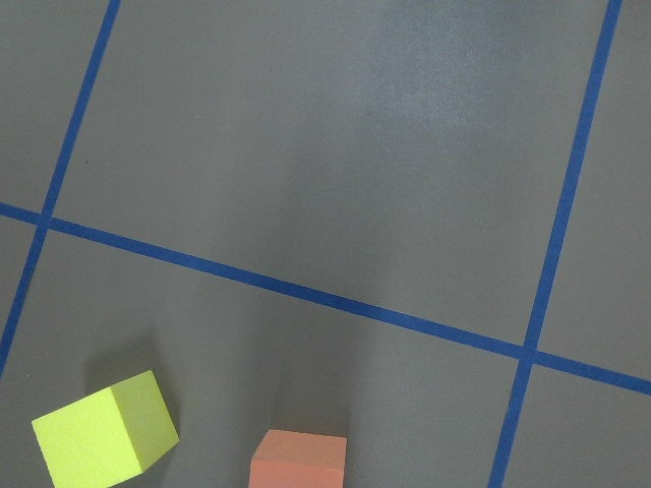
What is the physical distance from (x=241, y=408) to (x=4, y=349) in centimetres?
20.3

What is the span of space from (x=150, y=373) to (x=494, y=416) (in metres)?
0.266

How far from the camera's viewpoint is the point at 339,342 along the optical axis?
363 mm

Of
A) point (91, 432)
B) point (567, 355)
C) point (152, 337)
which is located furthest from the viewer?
point (152, 337)

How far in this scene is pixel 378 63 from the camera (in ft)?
1.233

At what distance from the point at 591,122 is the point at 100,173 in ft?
1.290

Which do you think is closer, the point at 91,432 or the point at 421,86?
the point at 91,432

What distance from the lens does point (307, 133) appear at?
1.235 ft

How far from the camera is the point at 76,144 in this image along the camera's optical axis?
0.392 m

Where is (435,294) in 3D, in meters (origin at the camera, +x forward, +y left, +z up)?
(0.359, -0.084, -0.040)

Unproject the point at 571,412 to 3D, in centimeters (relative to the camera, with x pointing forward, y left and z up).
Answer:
(34.6, -18.1, -12.6)

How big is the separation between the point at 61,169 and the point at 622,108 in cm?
45.1

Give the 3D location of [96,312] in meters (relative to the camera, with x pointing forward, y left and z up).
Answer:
(0.380, 0.186, -0.057)

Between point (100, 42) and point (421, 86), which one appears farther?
point (100, 42)

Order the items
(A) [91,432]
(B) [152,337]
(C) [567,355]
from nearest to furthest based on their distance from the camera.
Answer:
(A) [91,432] < (C) [567,355] < (B) [152,337]

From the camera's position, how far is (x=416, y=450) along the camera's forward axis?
35.2 centimetres

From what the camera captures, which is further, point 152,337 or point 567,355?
point 152,337

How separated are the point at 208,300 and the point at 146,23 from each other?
0.238 meters

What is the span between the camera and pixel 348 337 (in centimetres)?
36.2

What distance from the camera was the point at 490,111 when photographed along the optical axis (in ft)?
1.201

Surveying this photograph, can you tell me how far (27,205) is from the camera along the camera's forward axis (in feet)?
1.283

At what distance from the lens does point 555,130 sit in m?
0.361

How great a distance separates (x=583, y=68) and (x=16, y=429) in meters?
0.535
